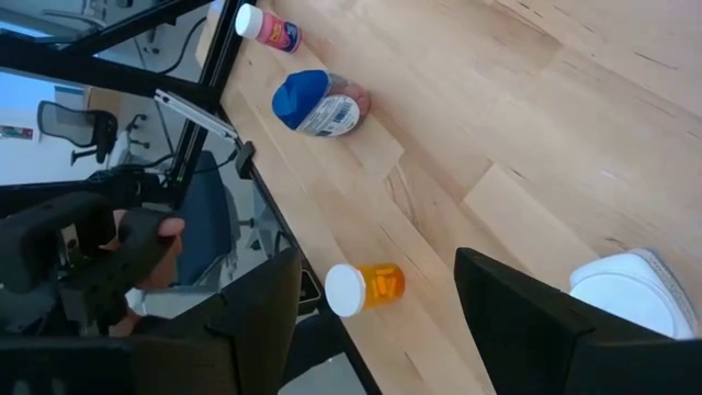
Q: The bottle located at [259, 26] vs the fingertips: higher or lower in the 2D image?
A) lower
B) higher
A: B
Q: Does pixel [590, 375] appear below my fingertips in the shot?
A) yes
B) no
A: A
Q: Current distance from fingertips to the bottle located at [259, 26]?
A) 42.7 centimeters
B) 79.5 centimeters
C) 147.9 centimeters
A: A
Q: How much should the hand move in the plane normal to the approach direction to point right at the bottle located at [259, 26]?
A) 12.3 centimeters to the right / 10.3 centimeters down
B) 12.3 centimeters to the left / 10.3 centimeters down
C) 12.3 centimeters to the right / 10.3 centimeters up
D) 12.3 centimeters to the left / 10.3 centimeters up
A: D
